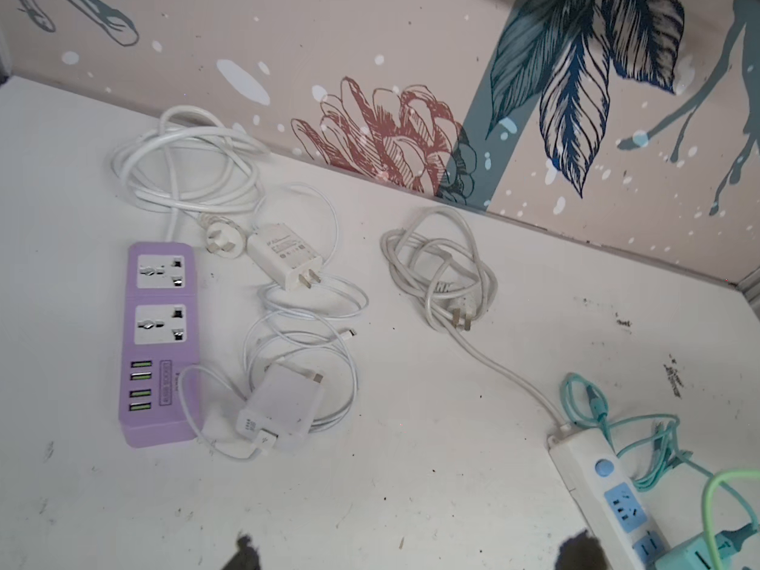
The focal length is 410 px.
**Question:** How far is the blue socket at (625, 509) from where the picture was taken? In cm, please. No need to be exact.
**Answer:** 37cm

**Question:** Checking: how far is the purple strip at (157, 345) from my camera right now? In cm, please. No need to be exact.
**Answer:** 30cm

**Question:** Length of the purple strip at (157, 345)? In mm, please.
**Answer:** 161mm

